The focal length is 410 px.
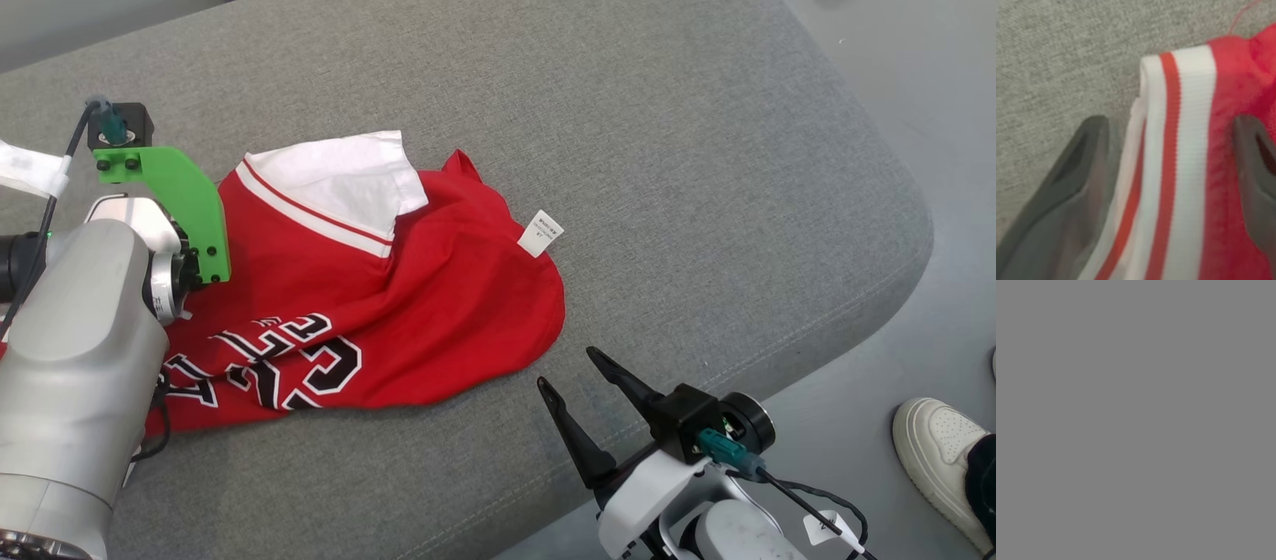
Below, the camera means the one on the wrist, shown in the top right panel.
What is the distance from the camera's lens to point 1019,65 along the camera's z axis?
4.71 inches

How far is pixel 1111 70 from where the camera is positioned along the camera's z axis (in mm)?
116

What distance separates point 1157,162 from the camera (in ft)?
0.353

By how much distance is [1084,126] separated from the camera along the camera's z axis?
100 millimetres

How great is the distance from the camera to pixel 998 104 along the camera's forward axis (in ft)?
0.397

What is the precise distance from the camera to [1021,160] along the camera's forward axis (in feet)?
0.394

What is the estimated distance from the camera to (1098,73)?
4.58 inches

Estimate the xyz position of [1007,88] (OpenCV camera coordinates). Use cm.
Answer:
(-3.8, -1.5, 12.0)

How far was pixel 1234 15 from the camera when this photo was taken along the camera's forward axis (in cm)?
11.0

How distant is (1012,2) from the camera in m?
0.120

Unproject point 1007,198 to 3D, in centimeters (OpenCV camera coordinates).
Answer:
(-3.7, 1.7, 12.1)
